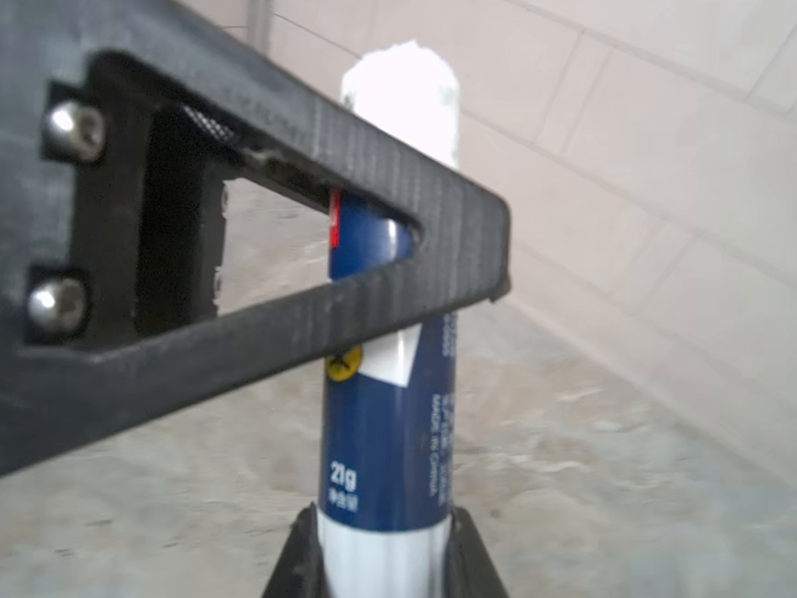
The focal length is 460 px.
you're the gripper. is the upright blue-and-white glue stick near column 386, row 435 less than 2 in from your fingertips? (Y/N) Y
